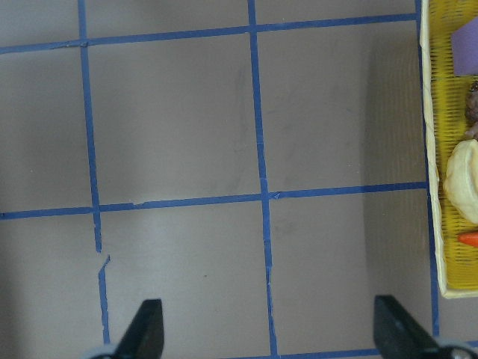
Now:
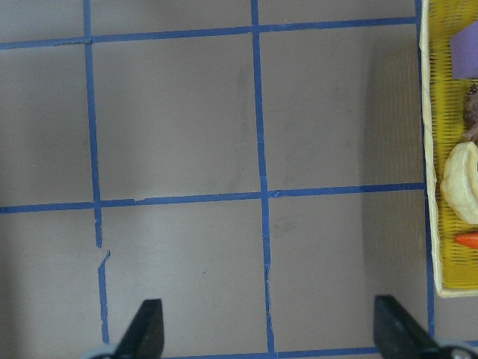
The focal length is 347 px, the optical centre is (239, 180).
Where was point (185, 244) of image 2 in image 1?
[185, 247]
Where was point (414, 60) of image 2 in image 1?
[415, 57]
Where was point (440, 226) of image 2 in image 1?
[443, 226]
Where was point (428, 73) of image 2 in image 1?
[429, 70]
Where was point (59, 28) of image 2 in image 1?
[54, 31]
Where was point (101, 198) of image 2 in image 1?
[100, 203]
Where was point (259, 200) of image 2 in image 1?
[259, 201]
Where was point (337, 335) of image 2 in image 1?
[340, 337]
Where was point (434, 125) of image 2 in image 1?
[436, 123]
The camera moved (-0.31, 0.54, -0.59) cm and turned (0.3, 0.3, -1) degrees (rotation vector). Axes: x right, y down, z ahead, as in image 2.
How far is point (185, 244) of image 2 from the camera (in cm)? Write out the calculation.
Match in image 1: (185, 247)
Lens distortion: small
With the camera's turn undone = (185, 247) rotated by (-0.3, -0.3, 1) degrees = (182, 248)
Parallax in y = 248 - 244 = 4 px, too small to triangulate
Estimated depth ≈ 50.8 cm
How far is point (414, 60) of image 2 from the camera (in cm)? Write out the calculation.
Match in image 1: (415, 57)
Lens distortion: small
With the camera's turn undone = (415, 57) rotated by (-0.3, -0.3, 1) degrees = (414, 62)
Parallax in y = 62 - 60 = 2 px, too small to triangulate
Estimated depth ≈ 49.7 cm
